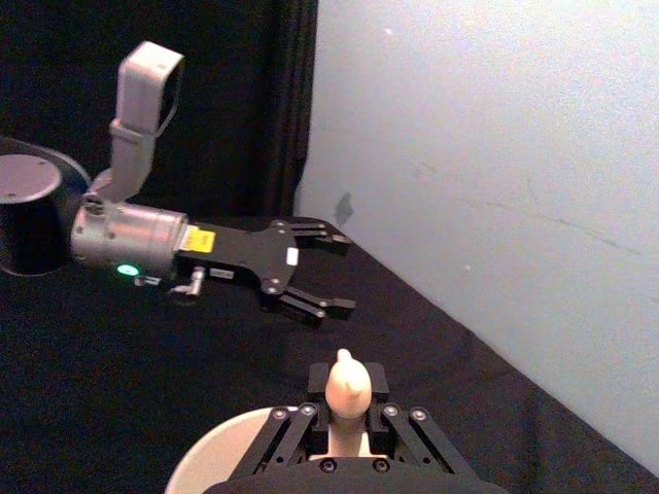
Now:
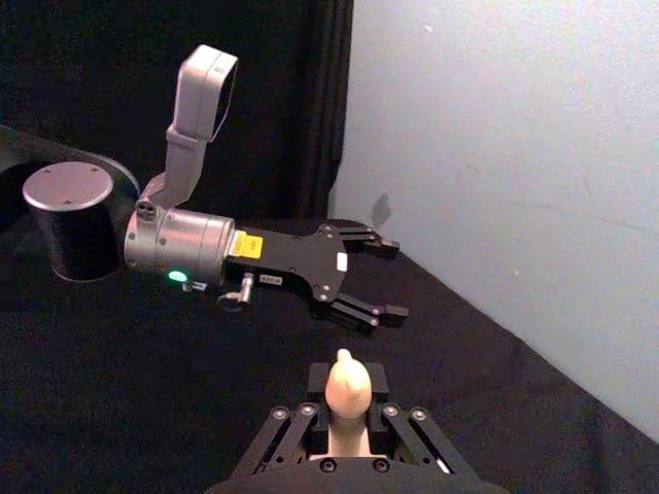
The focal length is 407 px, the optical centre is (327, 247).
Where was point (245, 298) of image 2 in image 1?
[195, 291]
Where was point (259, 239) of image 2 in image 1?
[211, 234]
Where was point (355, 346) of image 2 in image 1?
[307, 337]
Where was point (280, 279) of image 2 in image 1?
[231, 273]
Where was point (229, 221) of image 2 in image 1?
[180, 216]
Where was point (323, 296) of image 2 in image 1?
[272, 289]
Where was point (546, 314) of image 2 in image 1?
[494, 307]
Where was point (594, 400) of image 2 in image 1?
[535, 387]
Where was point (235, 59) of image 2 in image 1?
[179, 56]
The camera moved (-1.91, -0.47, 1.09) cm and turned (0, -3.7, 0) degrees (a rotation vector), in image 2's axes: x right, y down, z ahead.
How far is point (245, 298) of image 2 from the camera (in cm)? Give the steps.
Match in image 1: (195, 291)
Lens distortion: small
Without the rotation = (195, 291) rotated by (0, 3.7, 0) degrees = (223, 290)
Shift in x = 223 - 245 = -22 px
Pixels from centre = 223 - 327 = -104 px
Depth = (focal length · move right - pixels from centre · move ahead) / shift = (407 · (-1.91) - (-104) · 1.09) / (-22) = (-777.37 - (-113.36)) / (-22) = -664.01 / (-22) = 30.2 cm
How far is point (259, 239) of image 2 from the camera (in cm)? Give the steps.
Match in image 1: (211, 234)
Lens distortion: small
Without the rotation = (211, 234) rotated by (0, 3.7, 0) degrees = (239, 234)
Shift in x = 239 - 259 = -20 px
Pixels from centre = 239 - 327 = -88 px
Depth = (focal length · move right - pixels from centre · move ahead) / shift = (407 · (-1.91) - (-88) · 1.09) / (-20) = (-777.37 - (-95.92)) / (-20) = -681.45 / (-20) = 34.1 cm
